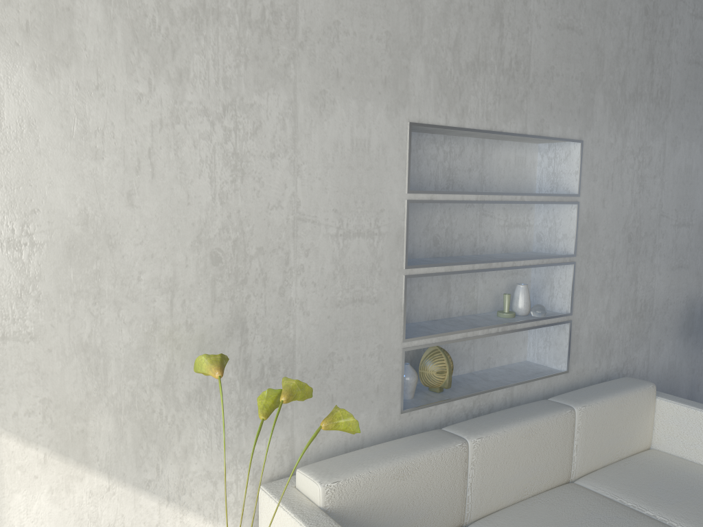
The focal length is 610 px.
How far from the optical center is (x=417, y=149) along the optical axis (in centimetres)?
229

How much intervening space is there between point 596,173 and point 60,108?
6.86ft

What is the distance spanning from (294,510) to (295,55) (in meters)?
1.25

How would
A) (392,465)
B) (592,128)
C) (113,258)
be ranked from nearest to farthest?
(113,258) → (392,465) → (592,128)

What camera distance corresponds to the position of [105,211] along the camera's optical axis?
148 cm

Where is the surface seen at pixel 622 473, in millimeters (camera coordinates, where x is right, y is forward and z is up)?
(1048, 2355, -814)

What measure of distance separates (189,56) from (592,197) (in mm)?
1790

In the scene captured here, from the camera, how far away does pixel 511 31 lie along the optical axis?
2209 millimetres

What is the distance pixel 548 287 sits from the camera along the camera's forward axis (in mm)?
2678

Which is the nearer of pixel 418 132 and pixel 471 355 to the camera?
pixel 418 132

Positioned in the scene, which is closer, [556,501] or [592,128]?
[556,501]

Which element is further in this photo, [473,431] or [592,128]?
[592,128]

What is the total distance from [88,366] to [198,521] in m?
0.56

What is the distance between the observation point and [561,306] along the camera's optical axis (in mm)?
2625

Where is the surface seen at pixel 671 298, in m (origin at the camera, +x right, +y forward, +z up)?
(1.61, 3.06, -0.18)

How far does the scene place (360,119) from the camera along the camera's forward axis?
6.15 ft

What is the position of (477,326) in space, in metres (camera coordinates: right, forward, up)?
(0.48, 2.32, -0.24)

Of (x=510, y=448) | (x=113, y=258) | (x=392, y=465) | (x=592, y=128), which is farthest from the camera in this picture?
(x=592, y=128)

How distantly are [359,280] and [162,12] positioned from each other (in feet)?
3.09

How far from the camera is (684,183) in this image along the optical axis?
301cm

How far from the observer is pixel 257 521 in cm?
182

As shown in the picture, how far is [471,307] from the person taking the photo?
2.55 meters

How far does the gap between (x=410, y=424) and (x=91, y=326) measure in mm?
1137
